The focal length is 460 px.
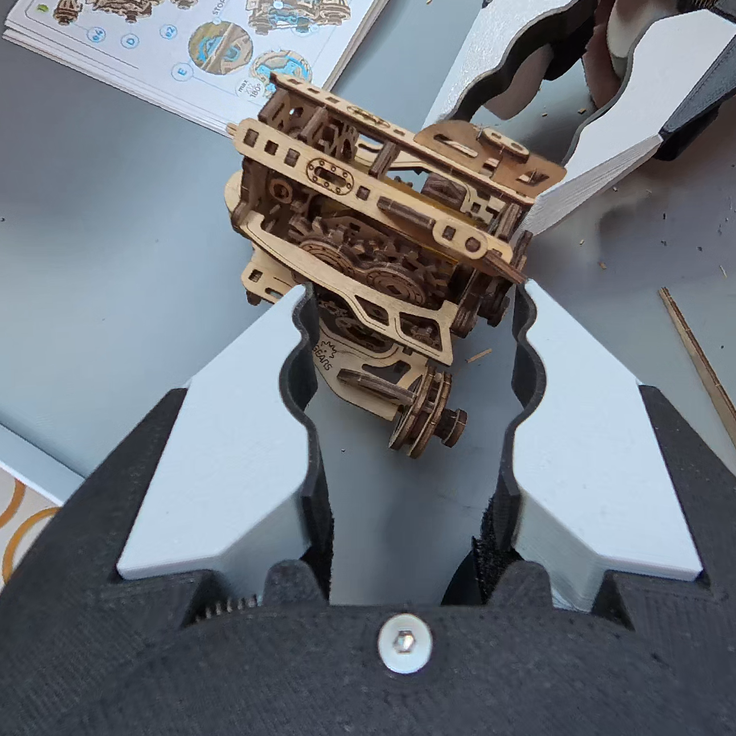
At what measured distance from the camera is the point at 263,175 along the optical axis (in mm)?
137

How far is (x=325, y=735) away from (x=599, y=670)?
0.093 ft

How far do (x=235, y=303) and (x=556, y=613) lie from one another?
0.552ft

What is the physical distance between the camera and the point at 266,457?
81 millimetres

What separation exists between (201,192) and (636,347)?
0.21m

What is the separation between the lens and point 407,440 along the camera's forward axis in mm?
145

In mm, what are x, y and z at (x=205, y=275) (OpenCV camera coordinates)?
(-66, -40, 196)

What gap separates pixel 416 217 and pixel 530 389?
2.20 inches

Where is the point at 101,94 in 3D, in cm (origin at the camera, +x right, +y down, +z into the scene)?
(-12.1, -12.7, 21.4)

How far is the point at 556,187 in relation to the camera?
153 millimetres

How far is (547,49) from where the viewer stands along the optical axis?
17.5 cm

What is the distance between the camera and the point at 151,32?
0.22 metres

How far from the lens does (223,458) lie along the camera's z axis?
82mm

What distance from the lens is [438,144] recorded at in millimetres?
130

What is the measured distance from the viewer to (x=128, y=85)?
0.21m

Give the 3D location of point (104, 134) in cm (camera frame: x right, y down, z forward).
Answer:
(-11.5, -10.5, 20.8)
